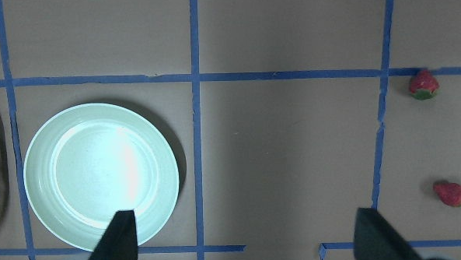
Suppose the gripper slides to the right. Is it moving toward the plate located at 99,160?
No
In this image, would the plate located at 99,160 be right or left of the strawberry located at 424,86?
left
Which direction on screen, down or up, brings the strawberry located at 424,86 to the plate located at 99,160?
down
